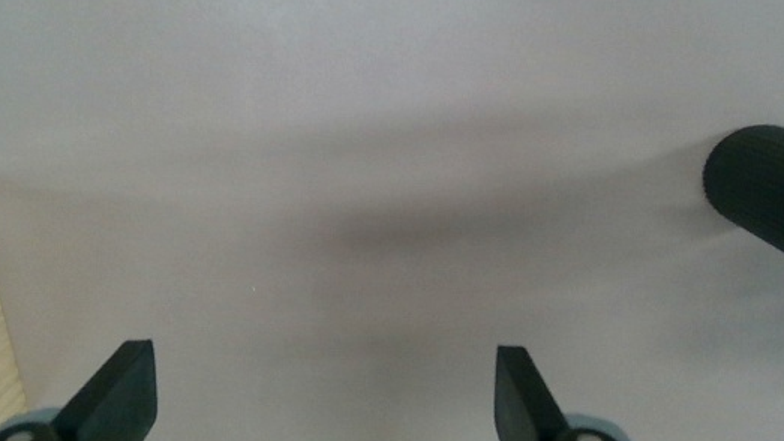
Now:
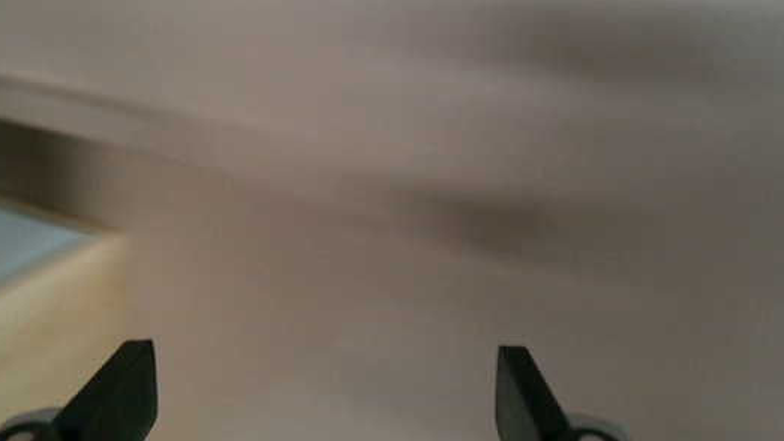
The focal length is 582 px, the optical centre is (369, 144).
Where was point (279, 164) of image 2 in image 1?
[74, 87]
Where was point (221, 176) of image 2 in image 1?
[35, 110]
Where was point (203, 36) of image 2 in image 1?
[3, 19]
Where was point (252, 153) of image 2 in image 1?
[54, 87]
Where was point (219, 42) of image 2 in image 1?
[16, 20]
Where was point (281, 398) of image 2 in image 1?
[114, 260]
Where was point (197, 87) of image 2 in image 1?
[5, 54]
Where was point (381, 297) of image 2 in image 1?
[160, 153]
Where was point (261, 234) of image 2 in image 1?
[72, 141]
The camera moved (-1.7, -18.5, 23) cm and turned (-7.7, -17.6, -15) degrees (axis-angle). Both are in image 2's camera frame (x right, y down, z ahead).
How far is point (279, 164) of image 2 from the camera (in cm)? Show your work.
Same point in image 1: (74, 87)
Lens distortion: small
With the camera's turn undone = (74, 87) rotated by (7.7, 17.6, 15) degrees = (299, -32)
Parallax in y = -32 − 164 = -196 px
Pixels from centre = -32 − 144 = -176 px
Depth = (focal length × move down − pixels from centre × move ahead) ÷ parallax = (582 × (-18.5) − (-176) × 23) ÷ (-196) = (-10767 − (-4048)) ÷ (-196) = -6719 ÷ (-196) = 34.3 cm
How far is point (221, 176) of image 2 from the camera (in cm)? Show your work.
Same point in image 1: (35, 110)
Lens distortion: small
With the camera's turn undone = (35, 110) rotated by (7.7, 17.6, 15) degrees = (263, -18)
Parallax in y = -18 − 176 = -194 px
Pixels from centre = -18 − 144 = -162 px
Depth = (focal length × move down − pixels from centre × move ahead) ÷ parallax = (582 × (-18.5) − (-162) × 23) ÷ (-194) = (-10767 − (-3726)) ÷ (-194) = -7041 ÷ (-194) = 36.3 cm
